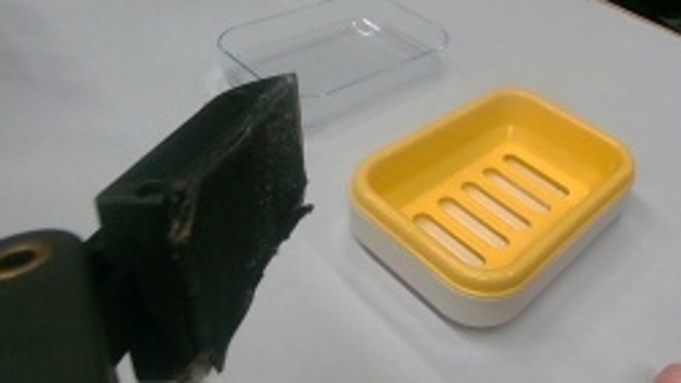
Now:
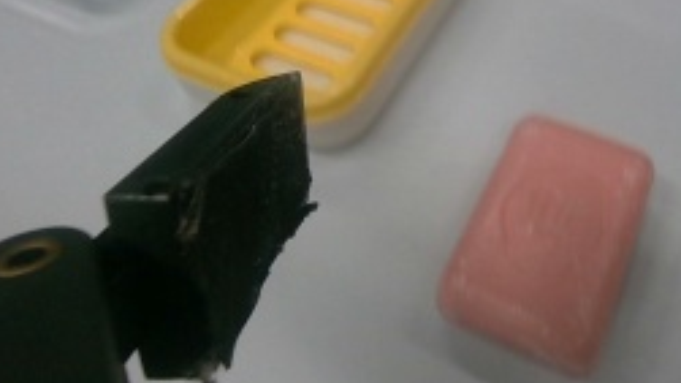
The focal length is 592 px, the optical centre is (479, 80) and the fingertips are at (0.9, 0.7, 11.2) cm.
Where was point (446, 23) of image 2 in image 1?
[592, 245]
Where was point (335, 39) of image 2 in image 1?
[492, 224]
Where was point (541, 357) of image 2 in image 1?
out of view
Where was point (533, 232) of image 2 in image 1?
out of view
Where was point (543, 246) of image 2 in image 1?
out of view
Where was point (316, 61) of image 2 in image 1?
[471, 237]
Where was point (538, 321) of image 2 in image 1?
out of view
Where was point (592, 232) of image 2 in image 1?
out of view
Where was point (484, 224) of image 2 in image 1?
out of view
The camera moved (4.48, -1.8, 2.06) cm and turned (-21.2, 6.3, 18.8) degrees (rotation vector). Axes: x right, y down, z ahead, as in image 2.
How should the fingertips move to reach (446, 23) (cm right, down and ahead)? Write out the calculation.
Match in image 1: (592, 245)
Lens distortion: small
Corrected for the turn = (592, 245) rotated by (21.2, -6.3, -18.8) degrees = (534, -8)
Parallax in x = 534 - 446 = 88 px
Pixels from centre = 534 - 479 = 55 px
Depth = (focal length * move right - pixels from centre * move ahead) / parallax = (592 * 4.48 - 55 * 2.06) / 88 = (2652.16 - 113.3) / 88 = 2538.86 / 88 = 28.9 cm
Right of the camera = (x - centre x) * depth / focal length = (446 - 479) * 28.9 / 592 = -1.6 cm
Down from the camera = (y - centre y) * depth / focal length = (23 - 80) * 28.9 / 592 = -2.8 cm
Offset = (right, down, depth) - fingertips = (-1.6, -2.8, 28.9) - (0.9, 0.7, 11.2) = (-2.5, -3.5, 17.7) cm
Would the fingertips close on that exact spot? no
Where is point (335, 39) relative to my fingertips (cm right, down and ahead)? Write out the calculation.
Match in image 1: (492, 224)
Lens distortion: small
Corrected for the turn = (492, 224) rotated by (21.2, -6.3, -18.8) degrees = (437, 4)
Parallax in x = 437 - 335 = 102 px
Pixels from centre = 437 - 479 = -42 px
Depth = (focal length * move right - pixels from centre * move ahead) / parallax = (592 * 4.48 - (-42) * 2.06) / 102 = (2652.16 - (-86.52)) / 102 = 2738.68 / 102 = 26.8 cm
Right of the camera = (x - centre x) * depth / focal length = (335 - 479) * 26.8 / 592 = -6.5 cm
Down from the camera = (y - centre y) * depth / focal length = (39 - 80) * 26.8 / 592 = -1.9 cm
Offset = (right, down, depth) - fingertips = (-6.5, -1.9, 26.8) - (0.9, 0.7, 11.2) = (-7.4, -2.6, 15.6) cm
Would the fingertips close on that exact spot? no
